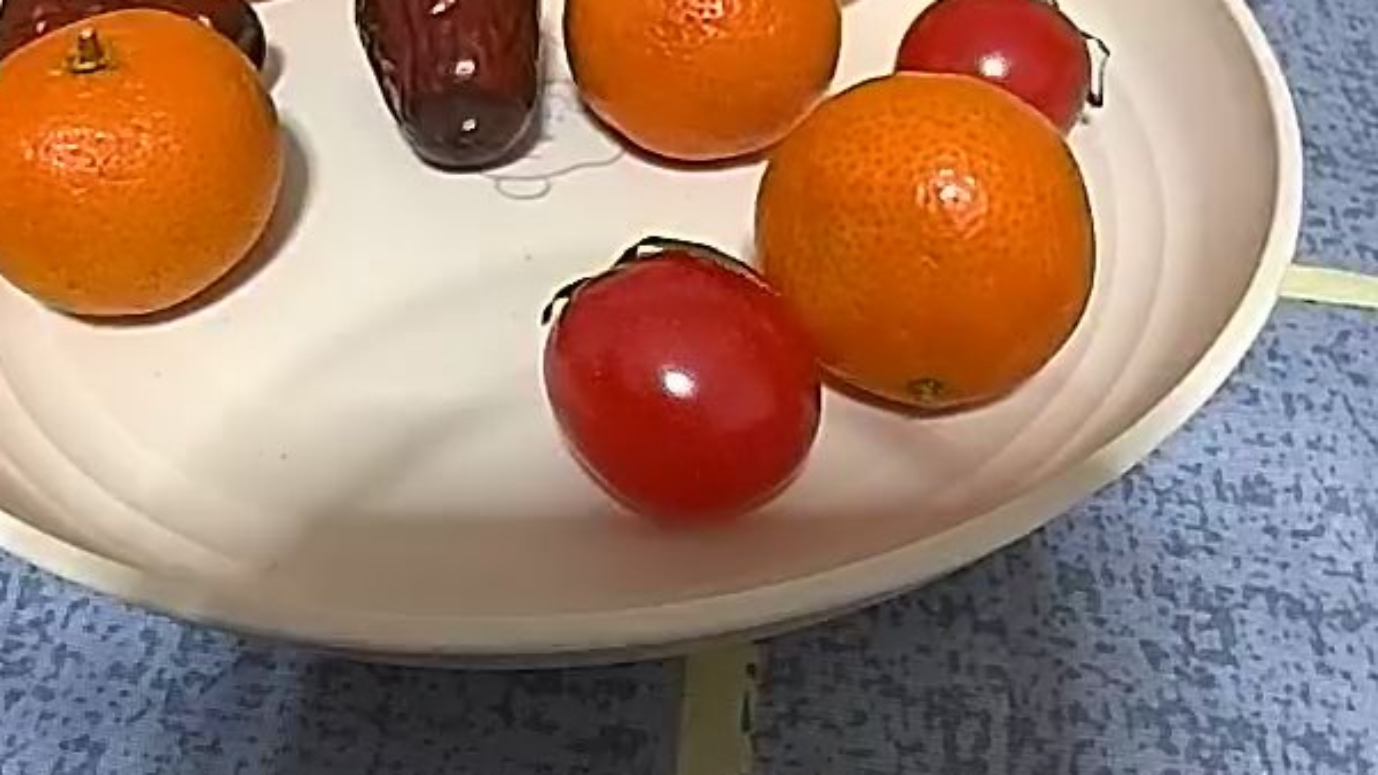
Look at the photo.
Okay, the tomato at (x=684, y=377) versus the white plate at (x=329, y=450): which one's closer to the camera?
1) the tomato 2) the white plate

1

